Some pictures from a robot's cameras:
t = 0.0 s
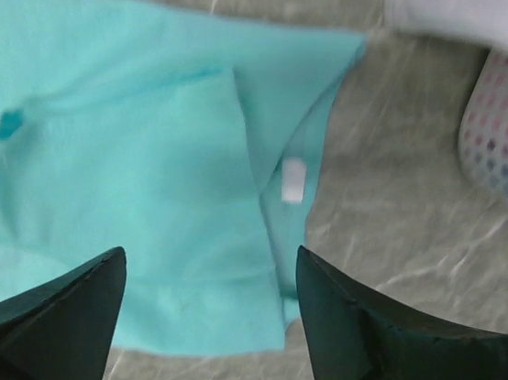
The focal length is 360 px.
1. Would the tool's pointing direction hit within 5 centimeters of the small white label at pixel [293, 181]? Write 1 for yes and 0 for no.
0
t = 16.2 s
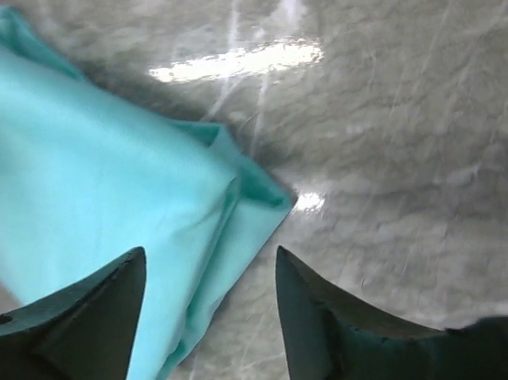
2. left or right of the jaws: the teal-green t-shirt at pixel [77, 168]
left
